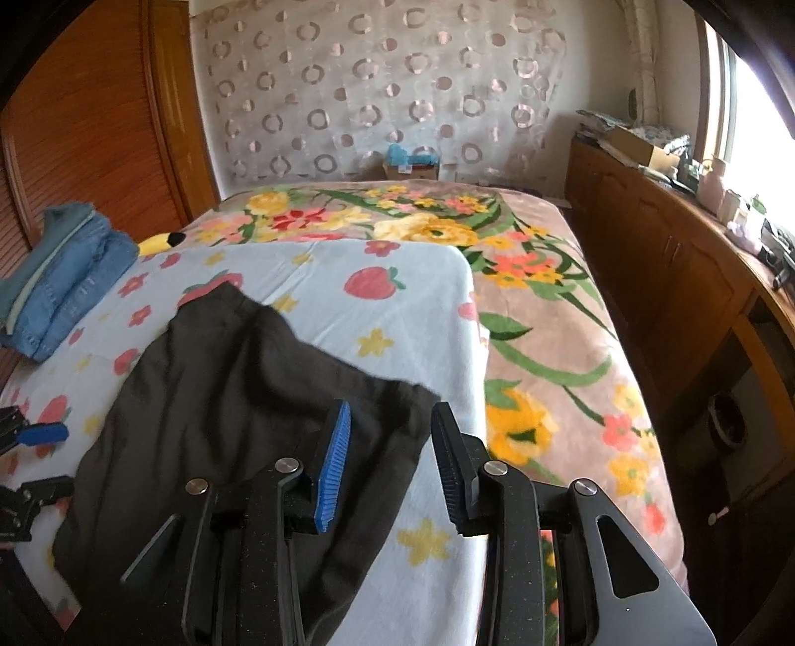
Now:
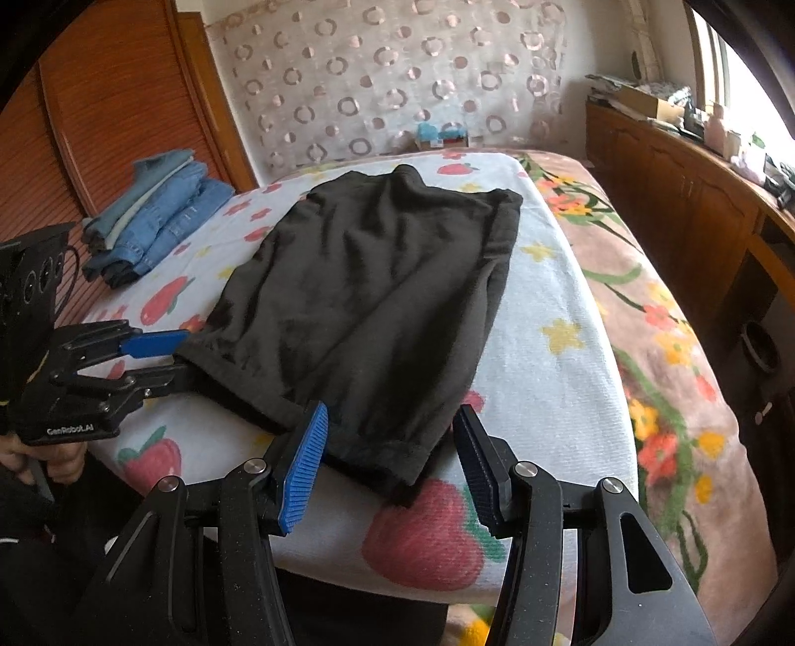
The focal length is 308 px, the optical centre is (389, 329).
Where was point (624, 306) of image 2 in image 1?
[580, 419]
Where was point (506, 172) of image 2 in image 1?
[442, 299]
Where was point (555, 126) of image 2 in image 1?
[535, 161]
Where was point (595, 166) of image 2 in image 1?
[572, 207]
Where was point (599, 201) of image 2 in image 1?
[573, 264]
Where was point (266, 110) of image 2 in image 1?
[235, 115]
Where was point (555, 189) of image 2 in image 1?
[525, 244]
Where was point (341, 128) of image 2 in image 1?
[308, 142]
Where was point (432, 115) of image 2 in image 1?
[405, 136]
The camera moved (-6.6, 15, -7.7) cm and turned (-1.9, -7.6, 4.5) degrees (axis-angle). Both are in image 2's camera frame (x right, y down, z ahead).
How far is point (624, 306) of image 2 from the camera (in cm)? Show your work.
Same point in image 1: (580, 419)
Lens distortion: too large to triangulate
Estimated depth ~ 45.1 cm
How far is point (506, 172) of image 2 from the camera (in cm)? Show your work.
Same point in image 1: (442, 299)
Lens distortion: too large to triangulate
Estimated depth ~ 31.0 cm
